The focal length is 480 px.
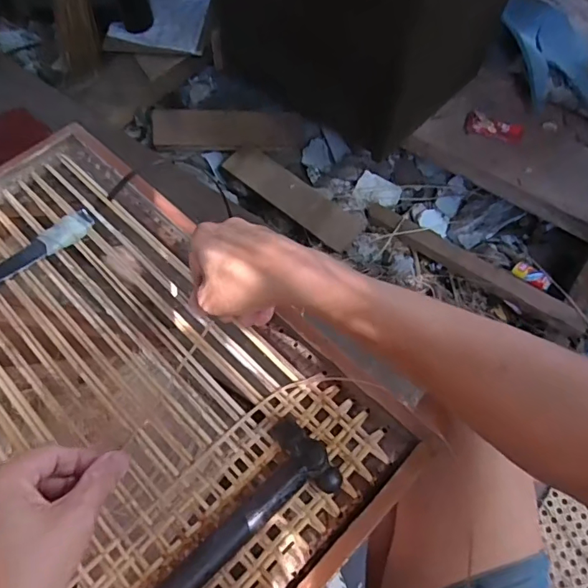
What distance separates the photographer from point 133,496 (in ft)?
1.109

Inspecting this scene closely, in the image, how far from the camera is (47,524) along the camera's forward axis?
0.271 metres

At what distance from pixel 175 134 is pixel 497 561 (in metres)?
1.225

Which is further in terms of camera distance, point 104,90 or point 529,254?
point 104,90

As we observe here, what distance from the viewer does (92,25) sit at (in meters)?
1.328

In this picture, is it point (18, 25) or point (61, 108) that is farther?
point (18, 25)

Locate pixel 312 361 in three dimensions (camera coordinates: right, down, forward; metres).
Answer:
(0.015, 0.054, 0.388)

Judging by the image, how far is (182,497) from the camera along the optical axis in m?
0.338

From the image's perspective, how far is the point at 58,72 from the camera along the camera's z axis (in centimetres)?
141.0

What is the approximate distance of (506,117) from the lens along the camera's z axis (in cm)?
122.6

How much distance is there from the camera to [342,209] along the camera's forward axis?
4.005 ft

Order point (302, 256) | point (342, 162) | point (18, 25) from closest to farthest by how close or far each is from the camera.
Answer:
1. point (302, 256)
2. point (342, 162)
3. point (18, 25)

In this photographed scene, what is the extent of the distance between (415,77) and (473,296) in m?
0.497

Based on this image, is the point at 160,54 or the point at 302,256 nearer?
the point at 302,256

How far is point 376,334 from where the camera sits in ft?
0.963

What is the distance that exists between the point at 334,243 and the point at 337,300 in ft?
2.876

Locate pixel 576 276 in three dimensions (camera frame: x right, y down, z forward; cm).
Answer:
(63.5, -4.0, 108.5)

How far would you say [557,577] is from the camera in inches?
28.17

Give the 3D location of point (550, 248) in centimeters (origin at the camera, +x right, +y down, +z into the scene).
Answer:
(64.4, -11.3, 120.9)

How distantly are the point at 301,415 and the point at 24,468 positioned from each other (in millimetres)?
185

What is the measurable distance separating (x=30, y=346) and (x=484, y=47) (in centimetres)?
130.0

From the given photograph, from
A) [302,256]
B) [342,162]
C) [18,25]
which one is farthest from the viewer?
[18,25]

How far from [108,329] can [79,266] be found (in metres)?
0.073
